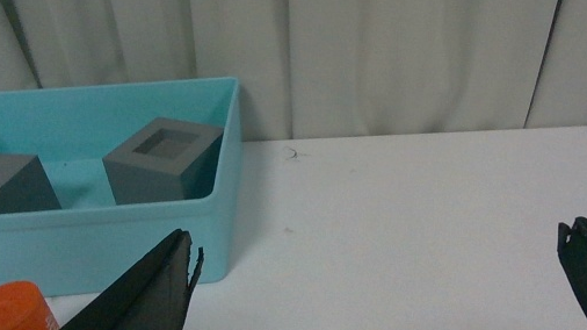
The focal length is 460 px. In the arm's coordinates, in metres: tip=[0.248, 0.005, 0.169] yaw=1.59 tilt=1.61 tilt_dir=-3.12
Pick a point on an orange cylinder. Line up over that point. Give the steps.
Orange cylinder: at (8, 329)
Where the gripper would land: below the picture
Gap right in the picture ≈ -0.212 m
Gap up in the picture ≈ 0.117 m
Picture right, in the arm's axes = (cos(yaw), sin(yaw)) = (cos(1.59), sin(1.59)) = (-0.019, 1.000)
Picture up, in the arm's axes = (-sin(yaw), cos(yaw)) = (-1.000, -0.019)
Move = gap right · picture right + gap up · picture up = -0.212 · (-0.019, 1.000) + 0.117 · (-1.000, -0.019) = (-0.113, -0.214) m
New position = tip + move = (0.248, 0.005) + (-0.113, -0.214) = (0.135, -0.209) m
Distance to move = √((-0.113)² + (-0.214)²) = 0.242 m
Lined up to begin with (within 0.02 m)? 0.242 ≥ 0.02, so no
